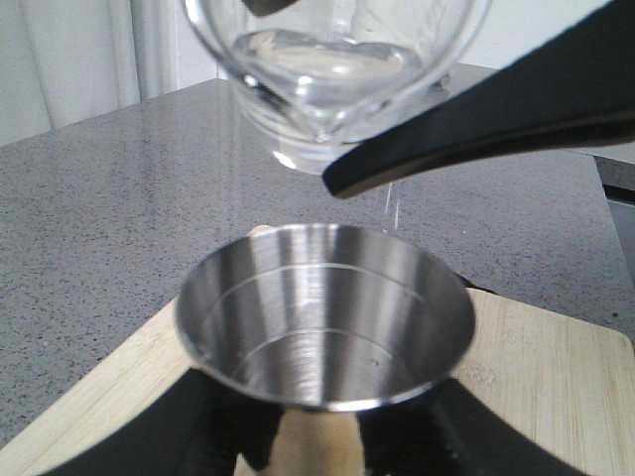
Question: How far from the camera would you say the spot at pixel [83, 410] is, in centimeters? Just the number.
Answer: 23.5

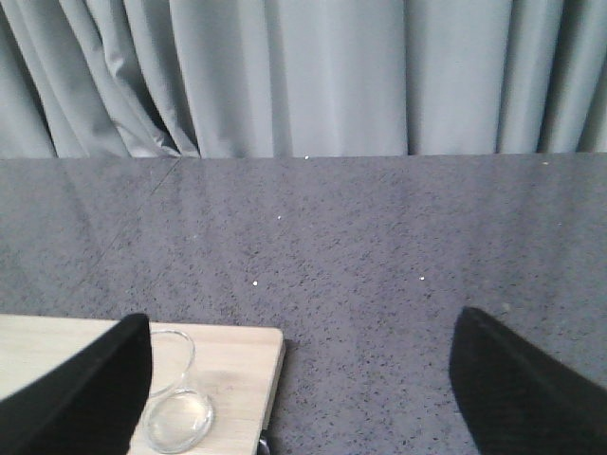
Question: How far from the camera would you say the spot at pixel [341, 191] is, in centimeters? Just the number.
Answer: 56.3

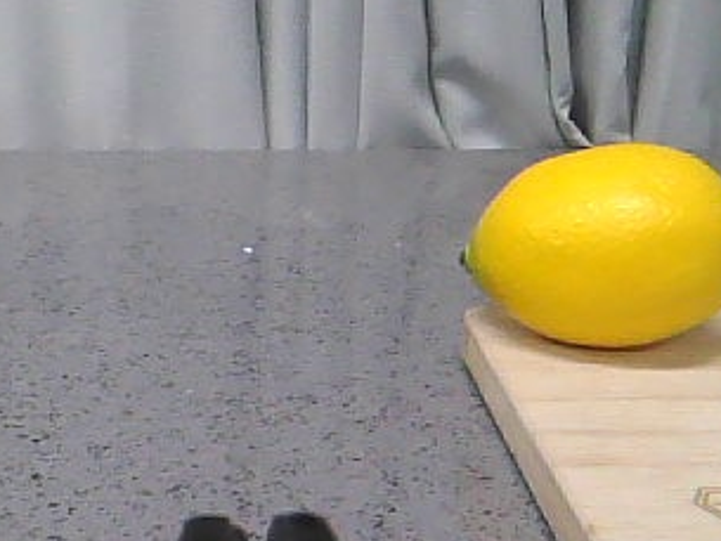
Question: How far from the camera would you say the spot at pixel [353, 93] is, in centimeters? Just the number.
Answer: 73.1

